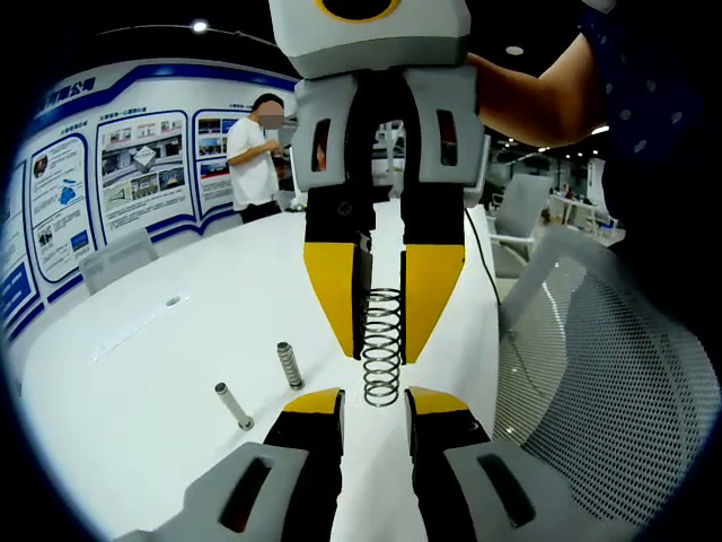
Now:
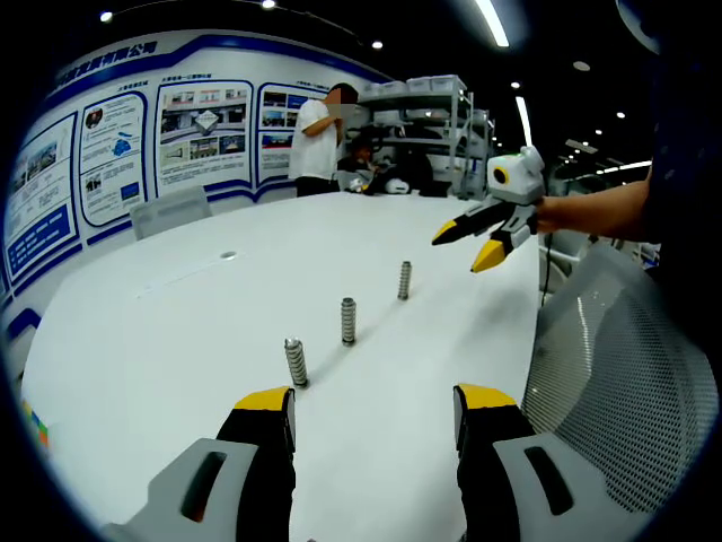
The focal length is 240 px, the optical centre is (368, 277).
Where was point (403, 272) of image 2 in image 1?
hidden
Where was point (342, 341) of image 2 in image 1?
[289, 386]
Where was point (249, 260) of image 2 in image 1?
[193, 303]
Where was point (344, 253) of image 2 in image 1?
[286, 280]
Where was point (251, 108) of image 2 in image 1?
[186, 139]
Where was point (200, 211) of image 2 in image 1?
[146, 255]
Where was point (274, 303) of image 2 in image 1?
[220, 349]
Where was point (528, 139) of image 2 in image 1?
hidden
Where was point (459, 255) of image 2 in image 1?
hidden
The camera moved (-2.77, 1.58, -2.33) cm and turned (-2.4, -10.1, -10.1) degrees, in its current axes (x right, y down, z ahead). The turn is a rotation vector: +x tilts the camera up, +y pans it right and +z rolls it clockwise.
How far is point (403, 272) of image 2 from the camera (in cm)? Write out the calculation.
Same point in image 1: hidden, so can't triangulate
Depth by eye ≈ 33.2 cm
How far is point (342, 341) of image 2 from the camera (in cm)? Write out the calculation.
Same point in image 1: (289, 386)
Lens distortion: too large to triangulate
Depth by eye ≈ 26.8 cm
